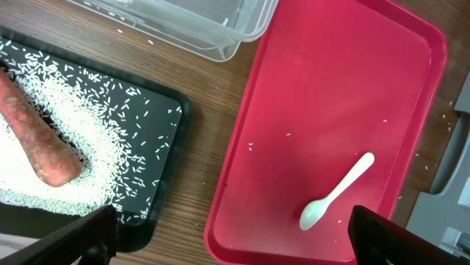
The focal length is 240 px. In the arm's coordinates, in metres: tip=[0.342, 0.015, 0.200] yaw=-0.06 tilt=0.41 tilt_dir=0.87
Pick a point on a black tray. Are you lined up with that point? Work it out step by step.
Black tray: at (31, 223)
Where the gripper would land: (192, 138)
Offset right in the image ≈ -0.172 m
Offset up in the image ≈ -0.083 m
Image right, in the arm's axes = (cos(yaw), sin(yaw)) = (cos(-0.06), sin(-0.06)) = (0.998, -0.060)
Image up, in the arm's axes = (-sin(yaw), cos(yaw)) = (0.060, 0.998)
Move = offset right × image right + offset up × image up = -0.172 × (0.998, -0.060) + (-0.083) × (0.060, 0.998) = (-0.177, -0.073) m
Target = tip + move = (0.342, 0.015) + (-0.177, -0.073) = (0.165, -0.058) m
Distance to move = √((-0.177)² + (-0.073)²) = 0.191 m
Lined up (within 0.02 m)? 0.191 ≥ 0.02, so no
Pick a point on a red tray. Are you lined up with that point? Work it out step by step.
Red tray: at (349, 65)
Where the gripper would land: (192, 138)
Offset right in the image ≈ 0.223 m
Offset up in the image ≈ 0.099 m
Image right, in the arm's axes = (cos(yaw), sin(yaw)) = (cos(-0.06), sin(-0.06)) = (0.998, -0.060)
Image up, in the arm's axes = (-sin(yaw), cos(yaw)) = (0.060, 0.998)
Move = offset right × image right + offset up × image up = 0.223 × (0.998, -0.060) + 0.099 × (0.060, 0.998) = (0.228, 0.085) m
Target = tip + move = (0.342, 0.015) + (0.228, 0.085) = (0.570, 0.100) m
Distance to move = √(0.228² + 0.085²) = 0.243 m
Lined up (within 0.02 m)? 0.243 ≥ 0.02, so no
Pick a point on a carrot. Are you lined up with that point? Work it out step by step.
Carrot: at (54, 161)
Where the gripper would land: (192, 138)
Offset right in the image ≈ -0.137 m
Offset up in the image ≈ -0.012 m
Image right, in the arm's axes = (cos(yaw), sin(yaw)) = (cos(-0.06), sin(-0.06)) = (0.998, -0.060)
Image up, in the arm's axes = (-sin(yaw), cos(yaw)) = (0.060, 0.998)
Move = offset right × image right + offset up × image up = -0.137 × (0.998, -0.060) + (-0.012) × (0.060, 0.998) = (-0.137, -0.004) m
Target = tip + move = (0.342, 0.015) + (-0.137, -0.004) = (0.205, 0.011) m
Distance to move = √((-0.137)² + (-0.004)²) = 0.137 m
Lined up (within 0.02 m)? 0.137 ≥ 0.02, so no
